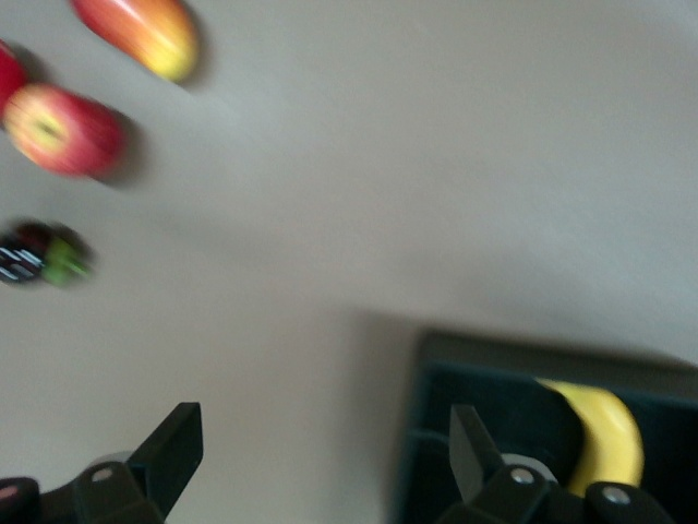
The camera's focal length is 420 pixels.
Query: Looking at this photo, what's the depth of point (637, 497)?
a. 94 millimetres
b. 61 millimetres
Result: a. 94 millimetres
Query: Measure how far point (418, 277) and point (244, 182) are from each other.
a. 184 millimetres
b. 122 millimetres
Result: a. 184 millimetres
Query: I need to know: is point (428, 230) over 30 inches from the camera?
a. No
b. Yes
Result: a. No
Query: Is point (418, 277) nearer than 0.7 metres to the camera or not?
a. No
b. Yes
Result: b. Yes
